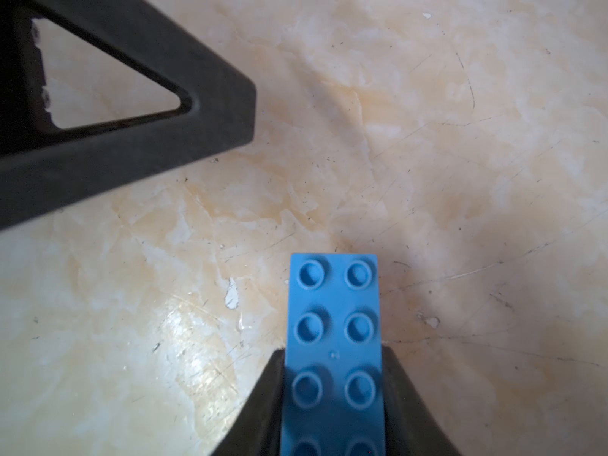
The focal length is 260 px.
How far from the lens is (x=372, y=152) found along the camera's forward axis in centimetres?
17.3

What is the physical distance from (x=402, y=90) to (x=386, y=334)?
160mm

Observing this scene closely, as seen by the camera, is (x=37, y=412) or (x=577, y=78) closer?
(x=37, y=412)

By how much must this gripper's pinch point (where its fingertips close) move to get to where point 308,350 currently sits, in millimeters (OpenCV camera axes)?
(-9, -13, -13)

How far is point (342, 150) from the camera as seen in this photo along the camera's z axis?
17.4 cm

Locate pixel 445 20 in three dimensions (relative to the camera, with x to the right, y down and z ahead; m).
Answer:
(0.117, -0.159, 0.197)

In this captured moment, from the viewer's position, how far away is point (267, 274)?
158 millimetres

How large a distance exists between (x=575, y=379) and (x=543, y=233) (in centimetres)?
7.9

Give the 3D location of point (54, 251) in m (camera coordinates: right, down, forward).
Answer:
(-0.149, 0.013, 0.171)

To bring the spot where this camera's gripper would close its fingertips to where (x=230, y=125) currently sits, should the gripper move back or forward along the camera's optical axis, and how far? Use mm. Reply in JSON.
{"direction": "back", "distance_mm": 27}

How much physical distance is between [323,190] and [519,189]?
0.133 meters

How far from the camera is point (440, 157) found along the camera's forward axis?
168 mm

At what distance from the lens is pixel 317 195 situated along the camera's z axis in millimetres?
168

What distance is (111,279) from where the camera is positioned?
16.4cm

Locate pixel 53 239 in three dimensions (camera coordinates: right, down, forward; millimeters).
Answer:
(-151, 7, 173)

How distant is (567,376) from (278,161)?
209 millimetres

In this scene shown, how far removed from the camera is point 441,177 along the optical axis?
164 millimetres

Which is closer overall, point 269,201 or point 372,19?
point 269,201

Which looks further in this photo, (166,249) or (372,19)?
(372,19)

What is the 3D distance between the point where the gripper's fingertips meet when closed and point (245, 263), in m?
0.085

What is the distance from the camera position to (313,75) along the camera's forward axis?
191mm

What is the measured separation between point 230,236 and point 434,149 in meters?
0.148

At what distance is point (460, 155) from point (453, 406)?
145mm

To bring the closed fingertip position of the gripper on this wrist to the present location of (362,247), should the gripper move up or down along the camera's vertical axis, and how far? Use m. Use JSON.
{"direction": "up", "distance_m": 0.038}

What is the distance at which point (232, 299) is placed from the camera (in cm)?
15.6
